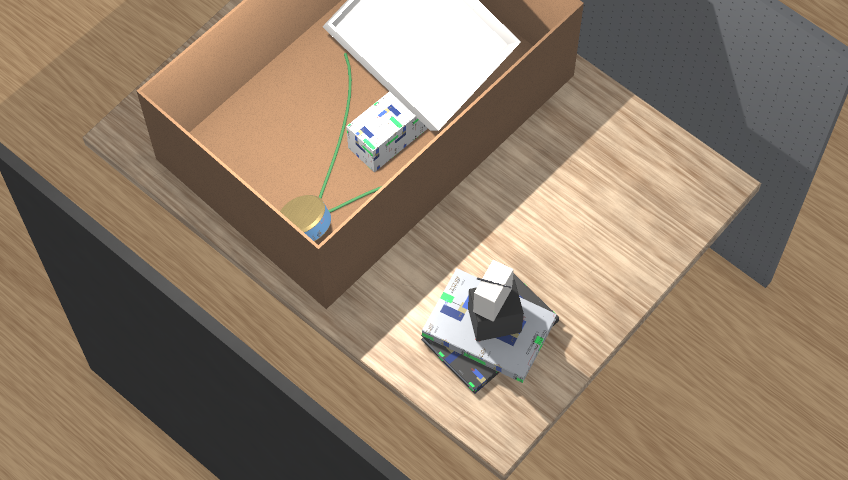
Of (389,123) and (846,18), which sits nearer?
(389,123)

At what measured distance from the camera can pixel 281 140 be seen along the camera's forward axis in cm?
296.7

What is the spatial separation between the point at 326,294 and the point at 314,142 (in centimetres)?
30.6

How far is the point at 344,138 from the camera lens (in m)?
2.968

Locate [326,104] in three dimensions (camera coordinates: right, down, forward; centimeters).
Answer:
(-16.5, -22.9, 299.7)

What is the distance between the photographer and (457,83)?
2912 millimetres

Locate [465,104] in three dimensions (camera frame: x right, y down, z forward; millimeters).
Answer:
(70, -229, 2996)

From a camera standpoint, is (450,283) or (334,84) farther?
(334,84)

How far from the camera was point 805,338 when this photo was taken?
3.632m

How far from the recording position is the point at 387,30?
2887 mm

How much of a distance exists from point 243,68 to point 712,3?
2.671ft

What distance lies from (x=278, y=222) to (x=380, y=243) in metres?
0.206

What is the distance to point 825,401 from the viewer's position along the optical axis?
357.1cm

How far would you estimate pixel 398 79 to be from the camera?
2.895 m

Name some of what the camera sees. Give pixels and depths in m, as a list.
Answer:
- book [493, 351]: 2.756 m

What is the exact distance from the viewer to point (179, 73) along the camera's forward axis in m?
2.817

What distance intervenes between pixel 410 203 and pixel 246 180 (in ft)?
0.986
